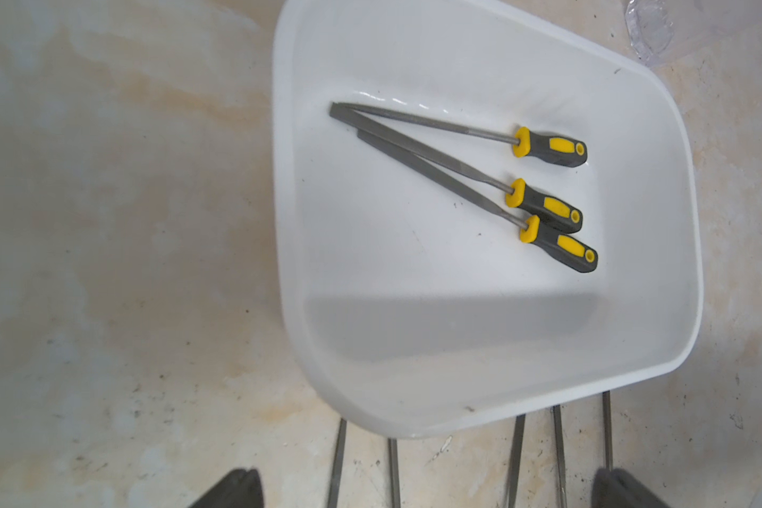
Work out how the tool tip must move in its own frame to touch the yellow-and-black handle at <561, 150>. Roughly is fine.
right: 10 centimetres, then up: 5 centimetres, then forward: 18 centimetres

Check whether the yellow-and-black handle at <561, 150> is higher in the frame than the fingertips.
yes

